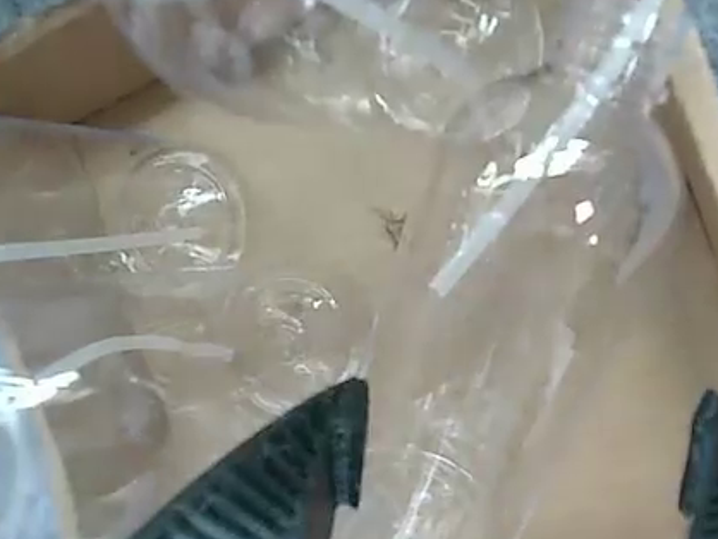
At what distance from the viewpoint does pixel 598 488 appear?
164mm

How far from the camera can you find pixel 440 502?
17.9 centimetres

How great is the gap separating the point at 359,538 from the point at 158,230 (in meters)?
0.092

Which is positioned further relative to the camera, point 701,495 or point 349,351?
point 349,351

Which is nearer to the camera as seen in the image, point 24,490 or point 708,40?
point 24,490

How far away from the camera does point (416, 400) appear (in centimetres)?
17.9

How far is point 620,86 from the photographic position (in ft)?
0.366

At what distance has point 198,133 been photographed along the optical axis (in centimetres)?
19.7

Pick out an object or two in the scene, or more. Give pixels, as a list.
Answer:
- leaning bottle (555,191)

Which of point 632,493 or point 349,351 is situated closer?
point 632,493

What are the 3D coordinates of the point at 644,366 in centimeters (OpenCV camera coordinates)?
(6.0, 2.0, 15.8)

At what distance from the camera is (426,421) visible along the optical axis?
0.586 feet

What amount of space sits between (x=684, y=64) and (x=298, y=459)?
3.22 inches

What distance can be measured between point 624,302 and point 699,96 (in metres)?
0.056

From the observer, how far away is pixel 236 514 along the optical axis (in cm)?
9.8

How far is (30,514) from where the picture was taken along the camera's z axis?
105 millimetres

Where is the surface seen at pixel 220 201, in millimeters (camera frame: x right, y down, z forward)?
(-34, -17, 196)

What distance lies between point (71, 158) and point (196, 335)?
0.179 ft
